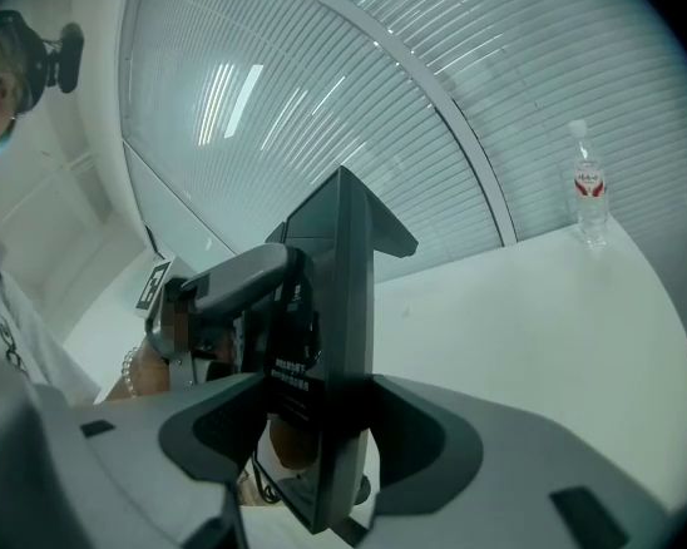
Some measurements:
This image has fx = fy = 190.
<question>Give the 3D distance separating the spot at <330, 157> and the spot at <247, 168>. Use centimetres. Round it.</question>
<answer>roughly 32cm</answer>
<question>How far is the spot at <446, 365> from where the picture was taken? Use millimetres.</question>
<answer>roughly 320mm</answer>
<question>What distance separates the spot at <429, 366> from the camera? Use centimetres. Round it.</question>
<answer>roughly 34cm</answer>
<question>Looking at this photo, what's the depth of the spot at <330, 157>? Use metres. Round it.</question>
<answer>roughly 0.48m</answer>
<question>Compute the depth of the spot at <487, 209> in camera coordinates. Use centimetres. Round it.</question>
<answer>roughly 41cm</answer>
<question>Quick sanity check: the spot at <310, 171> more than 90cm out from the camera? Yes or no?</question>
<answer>no</answer>
